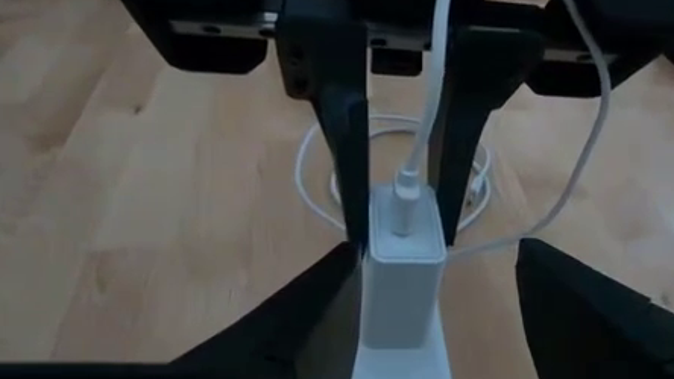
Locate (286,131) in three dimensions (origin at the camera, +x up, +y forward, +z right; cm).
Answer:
(4.2, 35.7, -3.5)

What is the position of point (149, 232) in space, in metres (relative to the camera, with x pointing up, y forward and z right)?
(-0.024, 0.288, -0.103)

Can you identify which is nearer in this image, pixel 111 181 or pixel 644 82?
pixel 111 181

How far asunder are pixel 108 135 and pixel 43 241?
0.304ft

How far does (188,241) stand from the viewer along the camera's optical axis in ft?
0.930

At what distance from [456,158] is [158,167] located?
22.7cm

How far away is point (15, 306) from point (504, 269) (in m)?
0.246

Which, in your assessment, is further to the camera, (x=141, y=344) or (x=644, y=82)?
(x=644, y=82)

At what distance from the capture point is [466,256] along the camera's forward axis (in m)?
0.273

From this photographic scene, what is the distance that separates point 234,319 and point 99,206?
0.116 m

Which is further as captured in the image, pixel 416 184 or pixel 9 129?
pixel 9 129

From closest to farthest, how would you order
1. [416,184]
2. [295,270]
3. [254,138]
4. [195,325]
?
[416,184] < [195,325] < [295,270] < [254,138]

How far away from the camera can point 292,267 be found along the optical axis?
270mm

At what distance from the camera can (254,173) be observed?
32.3cm

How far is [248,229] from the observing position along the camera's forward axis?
290 mm

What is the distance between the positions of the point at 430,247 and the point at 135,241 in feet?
0.639

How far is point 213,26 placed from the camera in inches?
6.75

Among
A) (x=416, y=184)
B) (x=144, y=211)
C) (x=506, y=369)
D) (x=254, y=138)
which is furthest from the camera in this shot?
(x=254, y=138)

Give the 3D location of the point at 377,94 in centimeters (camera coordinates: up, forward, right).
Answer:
(7.5, 39.1, 3.3)

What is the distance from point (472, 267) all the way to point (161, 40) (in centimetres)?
18.8

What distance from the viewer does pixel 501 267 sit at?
267mm

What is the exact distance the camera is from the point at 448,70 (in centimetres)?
16.0

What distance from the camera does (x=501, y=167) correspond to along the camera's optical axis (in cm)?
32.9
